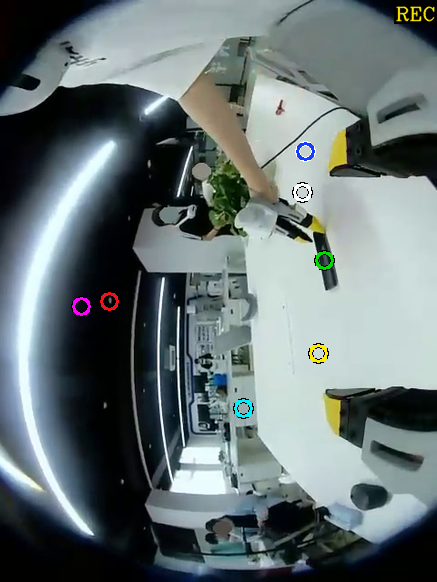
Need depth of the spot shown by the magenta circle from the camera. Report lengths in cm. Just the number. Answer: 189.0
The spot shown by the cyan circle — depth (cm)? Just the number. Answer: 248.0
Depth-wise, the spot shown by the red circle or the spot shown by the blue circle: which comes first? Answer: spot shown by the blue circle
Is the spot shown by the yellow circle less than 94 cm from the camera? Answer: yes
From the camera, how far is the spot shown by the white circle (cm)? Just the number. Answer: 46.4
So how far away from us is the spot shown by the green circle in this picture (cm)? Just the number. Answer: 38.2
